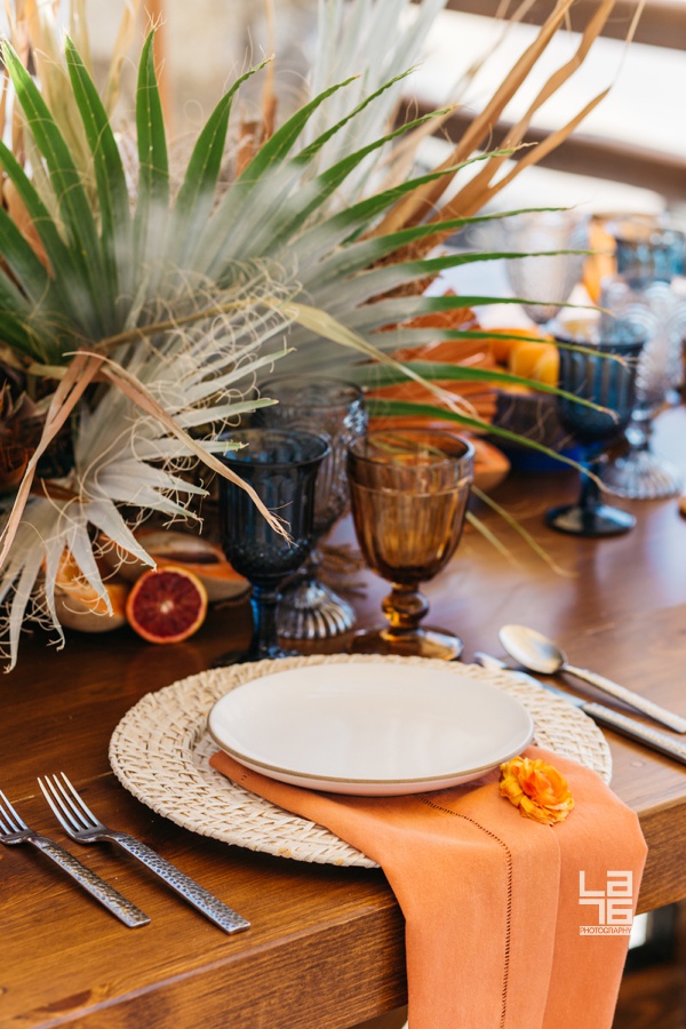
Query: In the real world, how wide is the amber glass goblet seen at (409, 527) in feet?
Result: 0.3
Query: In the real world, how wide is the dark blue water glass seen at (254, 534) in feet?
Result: 0.2
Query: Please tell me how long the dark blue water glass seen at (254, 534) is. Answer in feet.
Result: 0.6
